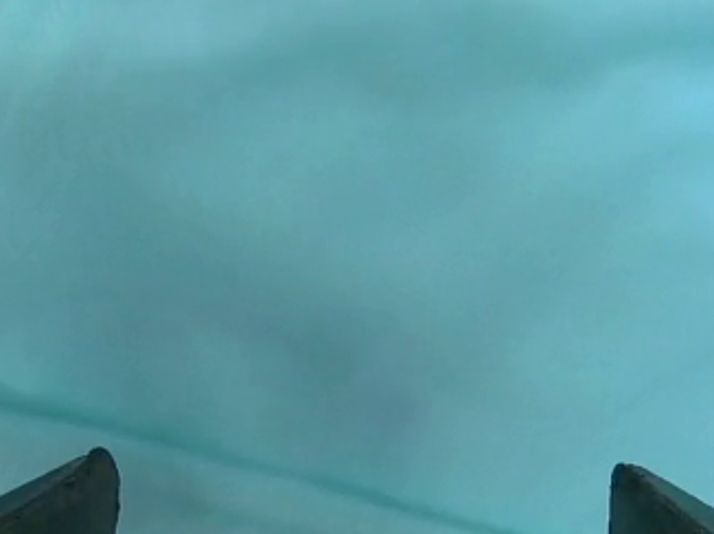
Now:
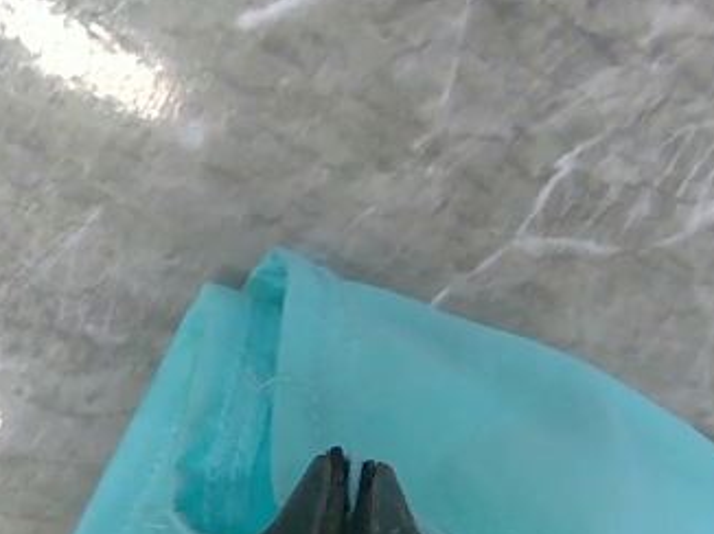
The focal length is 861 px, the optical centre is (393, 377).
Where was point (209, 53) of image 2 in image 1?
out of view
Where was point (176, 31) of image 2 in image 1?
out of view
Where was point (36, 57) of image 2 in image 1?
out of view
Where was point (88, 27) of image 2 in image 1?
out of view
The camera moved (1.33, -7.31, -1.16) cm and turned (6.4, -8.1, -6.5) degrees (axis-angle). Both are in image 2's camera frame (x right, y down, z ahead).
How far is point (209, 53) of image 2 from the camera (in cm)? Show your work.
Match in image 1: out of view, so can't triangulate
Estimated depth ≈ 18.7 cm
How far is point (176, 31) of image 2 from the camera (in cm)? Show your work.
Match in image 1: out of view, so can't triangulate
Estimated depth ≈ 18.4 cm
